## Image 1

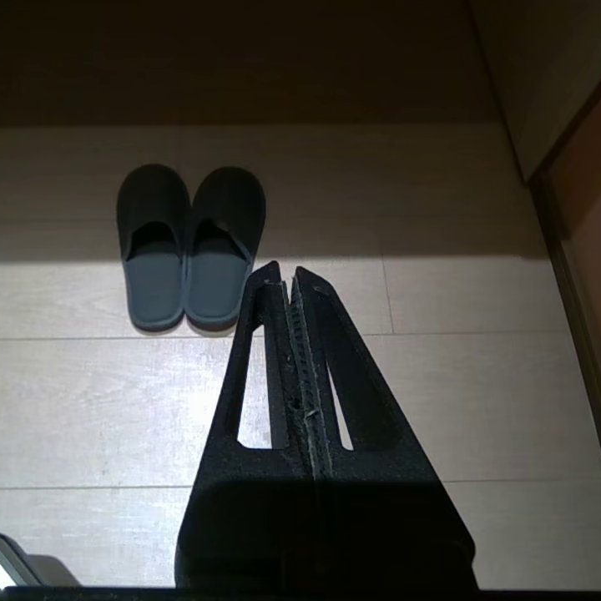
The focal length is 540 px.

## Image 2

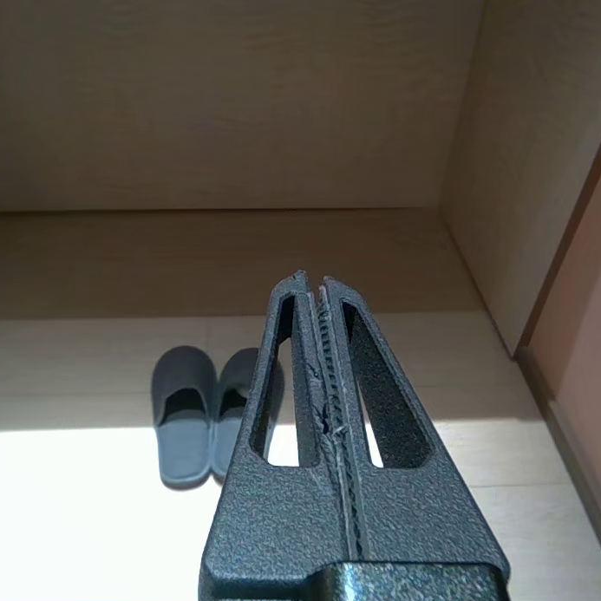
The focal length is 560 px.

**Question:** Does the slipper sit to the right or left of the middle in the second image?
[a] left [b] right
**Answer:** a

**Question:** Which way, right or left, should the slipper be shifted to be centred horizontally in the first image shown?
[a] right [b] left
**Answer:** a

